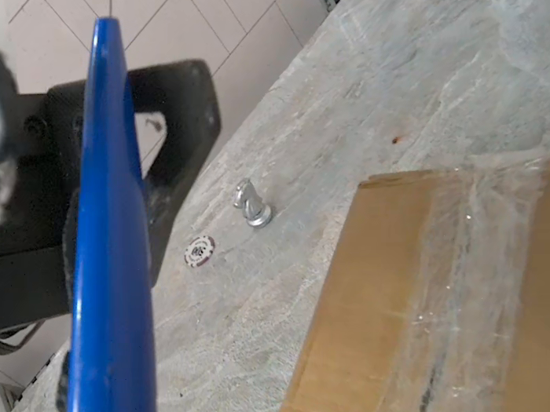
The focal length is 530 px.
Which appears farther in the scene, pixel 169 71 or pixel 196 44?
pixel 196 44

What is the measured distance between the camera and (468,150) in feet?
1.78

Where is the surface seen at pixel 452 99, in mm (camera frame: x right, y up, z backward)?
(155, 94, -592)

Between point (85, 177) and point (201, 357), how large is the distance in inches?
18.49

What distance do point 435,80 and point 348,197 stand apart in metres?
0.15

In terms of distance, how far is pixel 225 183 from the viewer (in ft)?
2.25

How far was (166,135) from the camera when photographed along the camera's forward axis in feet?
0.39

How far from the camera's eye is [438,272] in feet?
0.94

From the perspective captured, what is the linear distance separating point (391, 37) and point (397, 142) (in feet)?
0.55

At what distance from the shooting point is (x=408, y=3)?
72.0 centimetres

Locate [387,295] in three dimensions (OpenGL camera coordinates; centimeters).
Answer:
(5.1, -4.3, -29.5)

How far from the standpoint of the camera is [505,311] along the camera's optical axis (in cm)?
26.3

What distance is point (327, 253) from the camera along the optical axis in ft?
1.78

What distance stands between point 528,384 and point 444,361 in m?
0.03

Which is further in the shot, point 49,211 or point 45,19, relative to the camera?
point 45,19

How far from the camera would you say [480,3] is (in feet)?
2.16

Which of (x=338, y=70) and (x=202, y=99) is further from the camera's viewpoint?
(x=338, y=70)

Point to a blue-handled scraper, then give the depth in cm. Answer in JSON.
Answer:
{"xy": [111, 246], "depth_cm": 8.4}
